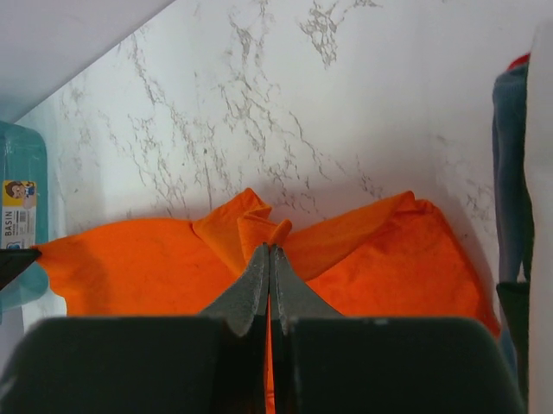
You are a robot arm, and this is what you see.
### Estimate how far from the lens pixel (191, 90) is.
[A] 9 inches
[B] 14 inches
B

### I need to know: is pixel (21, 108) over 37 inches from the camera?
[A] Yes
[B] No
B

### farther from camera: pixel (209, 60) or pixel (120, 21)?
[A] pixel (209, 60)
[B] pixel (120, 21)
B

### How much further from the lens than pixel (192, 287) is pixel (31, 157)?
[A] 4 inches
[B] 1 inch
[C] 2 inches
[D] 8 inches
D

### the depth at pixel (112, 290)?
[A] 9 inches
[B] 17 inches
B

